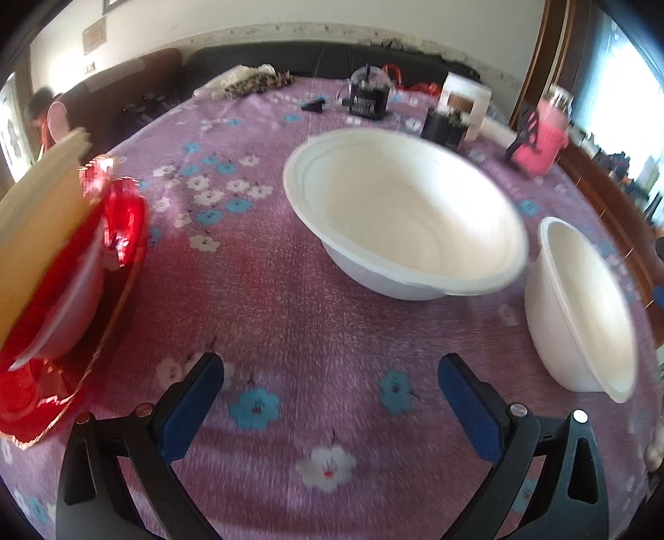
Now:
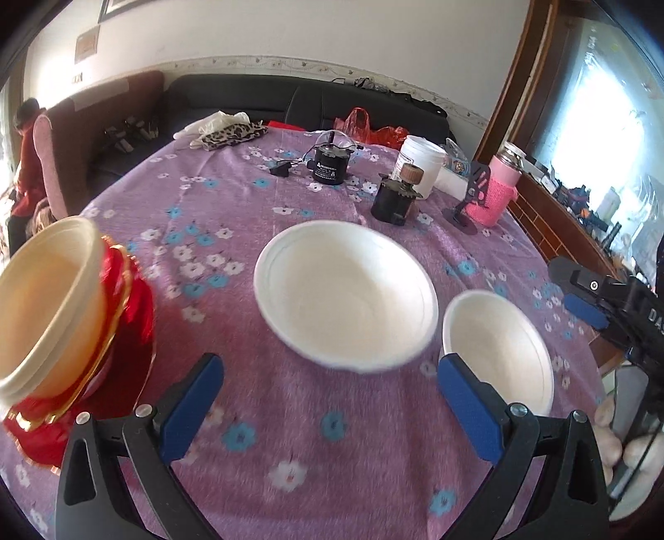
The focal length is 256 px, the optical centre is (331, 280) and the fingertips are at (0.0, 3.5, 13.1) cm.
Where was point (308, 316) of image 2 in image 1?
[357, 234]
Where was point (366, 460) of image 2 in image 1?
[440, 442]
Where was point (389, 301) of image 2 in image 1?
[456, 224]
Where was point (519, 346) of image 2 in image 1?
[603, 294]
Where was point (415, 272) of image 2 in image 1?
[489, 189]
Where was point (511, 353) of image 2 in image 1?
[595, 302]
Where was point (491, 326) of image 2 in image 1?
[573, 266]
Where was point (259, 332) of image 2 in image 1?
[290, 260]
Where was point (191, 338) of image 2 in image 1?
[199, 273]
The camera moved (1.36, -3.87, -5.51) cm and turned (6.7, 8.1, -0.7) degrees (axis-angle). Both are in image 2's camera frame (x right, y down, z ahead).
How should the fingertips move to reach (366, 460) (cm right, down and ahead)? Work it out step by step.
In image 1: (440, 442)
Lens distortion: too large to triangulate
Estimated depth ≈ 15.4 cm
Right of the camera ≈ 2.6 cm
Down from the camera ≈ 13.3 cm
From the fingertips = (right, down, depth) - fingertips = (2.6, 13.3, 15.4) - (0.0, 3.5, 13.1) = (2.6, 9.8, 2.3) cm
Would closing now pinch that exact spot? no
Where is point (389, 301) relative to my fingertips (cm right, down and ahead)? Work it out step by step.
In image 1: (456, 224)
Lens distortion: too large to triangulate
Estimated depth ≈ 24.6 cm
Right of the camera = (x - centre x) · depth / focal length = (389 - 331) · 24.6 / 256 = 5.6 cm
Down from the camera = (y - centre y) · depth / focal length = (301 - 280) · 24.6 / 256 = 2.0 cm
From the fingertips = (right, down, depth) - fingertips = (5.6, 2.0, 24.6) - (0.0, 3.5, 13.1) = (5.6, -1.5, 11.5) cm
Would closing now pinch that exact spot? no
